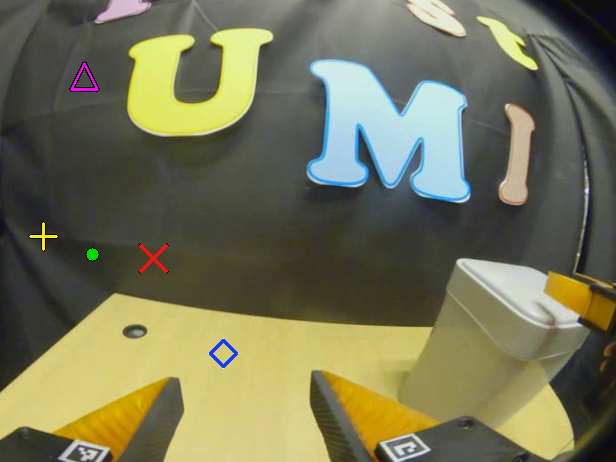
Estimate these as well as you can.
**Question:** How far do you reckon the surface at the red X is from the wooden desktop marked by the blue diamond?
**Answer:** Best guess: 294 mm.

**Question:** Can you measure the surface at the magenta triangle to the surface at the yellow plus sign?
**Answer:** Roughly 523 mm in a straight line.

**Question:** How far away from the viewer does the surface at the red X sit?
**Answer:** About 572 mm.

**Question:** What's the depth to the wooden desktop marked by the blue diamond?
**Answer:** 531 mm from the camera.

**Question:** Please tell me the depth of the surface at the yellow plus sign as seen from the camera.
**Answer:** Roughly 517 mm from the viewpoint.

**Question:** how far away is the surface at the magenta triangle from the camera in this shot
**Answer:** About 469 mm.

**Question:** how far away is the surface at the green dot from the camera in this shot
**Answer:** Approximately 546 mm.

